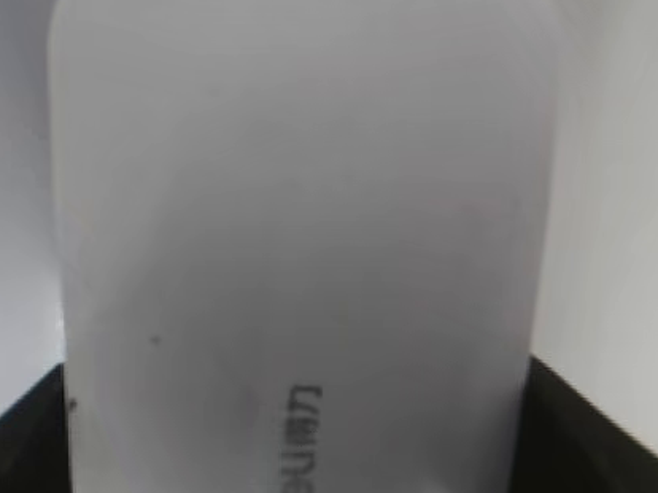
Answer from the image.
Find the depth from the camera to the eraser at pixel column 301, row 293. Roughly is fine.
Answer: Approximately 10 cm.
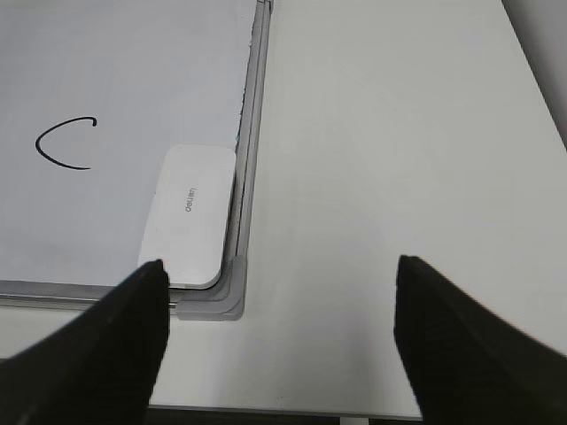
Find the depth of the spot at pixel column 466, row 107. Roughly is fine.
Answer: Approximately 47 cm.
